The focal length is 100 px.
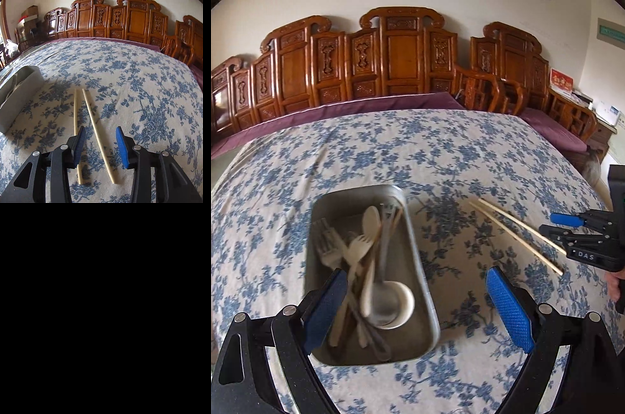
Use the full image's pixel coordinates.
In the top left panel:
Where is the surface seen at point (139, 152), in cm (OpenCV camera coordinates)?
(3.2, 4.2, 6.8)

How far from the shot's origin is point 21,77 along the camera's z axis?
243 mm

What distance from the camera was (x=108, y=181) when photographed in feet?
0.326

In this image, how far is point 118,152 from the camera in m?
0.129

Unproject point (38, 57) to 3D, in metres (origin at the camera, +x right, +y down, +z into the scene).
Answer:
(-0.361, -0.257, 0.423)

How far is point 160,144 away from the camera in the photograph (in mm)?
130

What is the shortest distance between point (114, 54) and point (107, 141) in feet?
1.085

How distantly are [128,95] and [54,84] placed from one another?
19.6 cm

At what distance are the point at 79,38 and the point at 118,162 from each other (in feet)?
4.300

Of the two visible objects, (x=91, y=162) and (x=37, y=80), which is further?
(x=37, y=80)

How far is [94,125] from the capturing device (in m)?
0.157

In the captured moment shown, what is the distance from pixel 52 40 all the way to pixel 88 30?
2.397ft

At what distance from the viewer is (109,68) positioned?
27.6 centimetres

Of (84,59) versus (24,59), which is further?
(24,59)

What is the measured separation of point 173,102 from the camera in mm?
187

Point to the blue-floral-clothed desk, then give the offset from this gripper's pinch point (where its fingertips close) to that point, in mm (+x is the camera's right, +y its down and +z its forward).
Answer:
(148,87), offset (118, -78, 94)

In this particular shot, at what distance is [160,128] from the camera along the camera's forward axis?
0.491 ft

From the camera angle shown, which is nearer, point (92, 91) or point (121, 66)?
point (92, 91)
